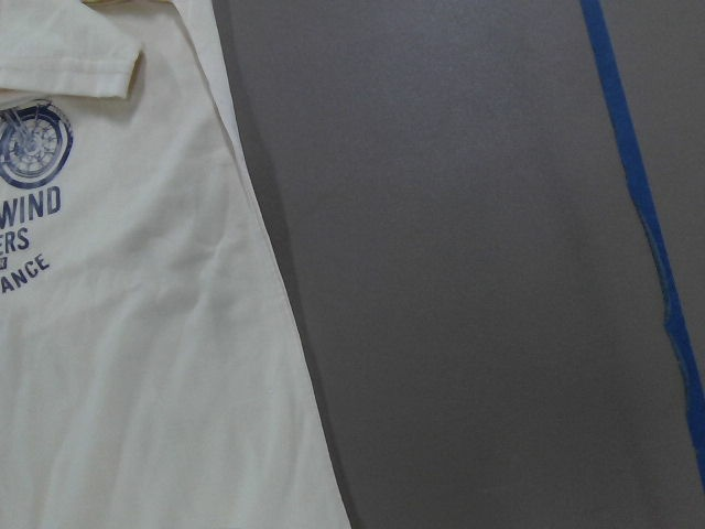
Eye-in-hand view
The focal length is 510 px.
Input: How far back from the lens is the surface at x=409, y=104 (m)? Tell me briefly.
Output: That's 0.273 metres.
Input: how far away is the surface at x=594, y=31 from the surface at x=221, y=233
Measure in m. Tell me briefly.
Output: They're about 0.224 metres apart.
Input: Estimate the camera's range to the surface at x=221, y=233. Measure in m. Tell me briefly.
Output: Estimated at 0.270 metres.
Input: Which is farther from the spot the photo was taken from, the surface at x=327, y=23 or the surface at x=379, y=429? Tell me briefly.
Output: That would be the surface at x=327, y=23.
Input: Need depth of the surface at x=172, y=420 from the camera. Measure in m. Tell me briefly.
Output: The depth is 0.255 metres.
Input: Say the depth of the surface at x=349, y=100. Measure in m. Tell me briefly.
Output: I'd say 0.278 metres.
Input: What's the distance to the surface at x=594, y=31 from the camera position (m)? Tell me briefly.
Output: 0.268 metres from the camera.
Input: Based on this photo, what's the distance between the surface at x=409, y=104 and the surface at x=379, y=429 (m)? Tell me briefly.
Output: About 0.168 metres, straight-line.
